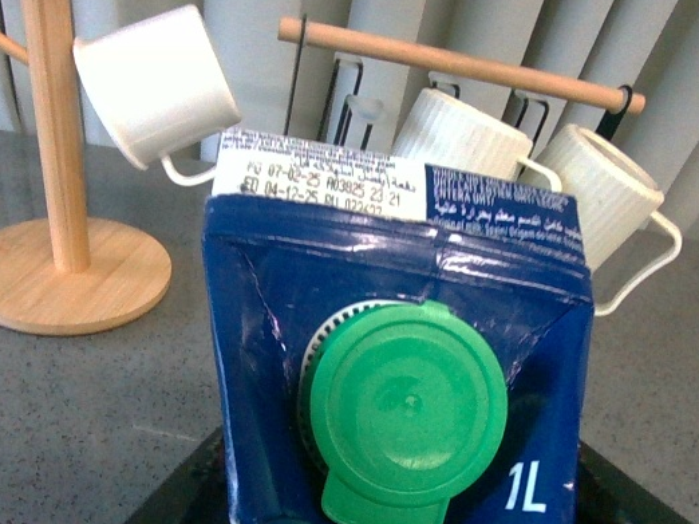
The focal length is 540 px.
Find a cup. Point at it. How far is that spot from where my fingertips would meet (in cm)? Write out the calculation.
Where the fingertips would meet: at (378, 433), depth: about 10.2 cm
Cup: at (151, 77), depth: about 26.8 cm
Ahead = object depth - fingertip depth = 26.8 - 10.2 = 16.6 cm
Right of the fingertips: about -10.0 cm
Down from the fingertips: about -14.4 cm
Total distance = sqrt(ahead^2 + right^2 + down^2) = sqrt(16.6^2 + (-10.0)^2 + (-14.4)^2) = 24.1 cm
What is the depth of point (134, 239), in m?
0.391
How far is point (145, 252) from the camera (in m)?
0.381
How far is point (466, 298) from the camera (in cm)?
7.8
